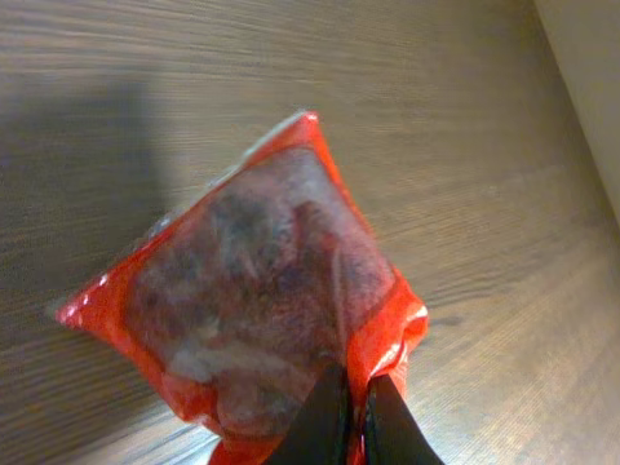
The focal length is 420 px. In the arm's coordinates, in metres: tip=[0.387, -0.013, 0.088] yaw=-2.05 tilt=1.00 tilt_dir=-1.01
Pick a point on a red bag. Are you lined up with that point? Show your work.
Red bag: at (221, 337)
Going straight down, the gripper lands at: (200, 388)
Gap right in the image ≈ -0.015 m (measured in the arm's xy plane; from this camera angle, the point appears right of the landing spot)
Gap up in the image ≈ 0.012 m
Image right, in the arm's axes = (cos(yaw), sin(yaw)) = (cos(-2.05), sin(-2.05)) = (-0.461, -0.887)
Image up, in the arm's axes = (-sin(yaw), cos(yaw)) = (0.887, -0.461)
Move = gap right × image right + gap up × image up = -0.015 × (-0.461, -0.887) + 0.012 × (0.887, -0.461) = (0.018, 0.008) m
Target = tip + move = (0.387, -0.013) + (0.018, 0.008) = (0.405, -0.005) m
Length of the move = √(0.018² + 0.008²) = 0.01970 m
Lined up (within 0.02 m)? 0.01970 < 0.02, so yes
